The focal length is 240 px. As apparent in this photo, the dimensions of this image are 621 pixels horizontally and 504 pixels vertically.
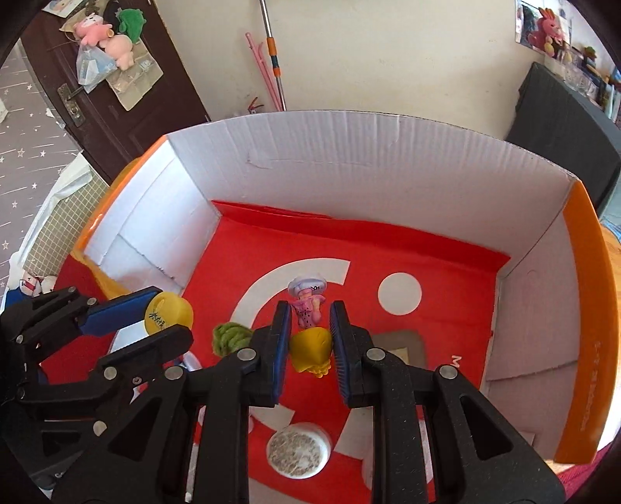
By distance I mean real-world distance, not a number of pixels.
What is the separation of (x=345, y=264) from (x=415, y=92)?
1.08 meters

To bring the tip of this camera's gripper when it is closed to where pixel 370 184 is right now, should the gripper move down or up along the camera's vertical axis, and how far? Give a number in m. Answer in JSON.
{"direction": "up", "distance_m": 0.074}

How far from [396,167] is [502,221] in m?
0.07

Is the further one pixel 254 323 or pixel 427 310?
pixel 254 323

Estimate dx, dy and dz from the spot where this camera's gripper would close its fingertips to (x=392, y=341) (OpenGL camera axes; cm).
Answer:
(4.9, -2.1, -0.1)

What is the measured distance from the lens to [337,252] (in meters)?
0.19

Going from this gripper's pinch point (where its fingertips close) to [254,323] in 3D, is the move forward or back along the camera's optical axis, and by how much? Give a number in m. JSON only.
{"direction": "forward", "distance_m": 0.043}

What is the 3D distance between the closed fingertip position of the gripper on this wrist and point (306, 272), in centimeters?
6.0

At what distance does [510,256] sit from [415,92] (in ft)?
3.50

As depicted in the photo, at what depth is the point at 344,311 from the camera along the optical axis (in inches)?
4.12

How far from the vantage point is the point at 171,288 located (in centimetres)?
19.4

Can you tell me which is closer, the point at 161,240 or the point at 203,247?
the point at 161,240

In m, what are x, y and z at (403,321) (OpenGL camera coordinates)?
(0.065, -0.051, -0.151)

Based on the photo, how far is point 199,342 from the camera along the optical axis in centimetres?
17.2

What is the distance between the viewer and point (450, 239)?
142 millimetres

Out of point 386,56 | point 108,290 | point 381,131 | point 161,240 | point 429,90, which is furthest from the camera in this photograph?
point 429,90

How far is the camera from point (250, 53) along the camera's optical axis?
900mm

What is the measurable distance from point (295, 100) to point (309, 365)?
1.32 metres

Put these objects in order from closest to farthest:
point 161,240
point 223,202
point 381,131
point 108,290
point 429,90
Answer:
point 381,131
point 108,290
point 161,240
point 223,202
point 429,90

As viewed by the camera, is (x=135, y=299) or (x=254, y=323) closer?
(x=135, y=299)

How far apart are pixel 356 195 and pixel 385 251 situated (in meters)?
0.05

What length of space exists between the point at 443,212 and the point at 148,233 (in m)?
0.21

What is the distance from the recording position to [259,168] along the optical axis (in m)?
0.16

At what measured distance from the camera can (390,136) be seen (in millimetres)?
107

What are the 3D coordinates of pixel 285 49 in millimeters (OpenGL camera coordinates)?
(-110, 938, -847)

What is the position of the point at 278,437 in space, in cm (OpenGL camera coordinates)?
(-1.7, -10.5, -10.1)

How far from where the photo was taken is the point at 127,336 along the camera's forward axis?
0.15m
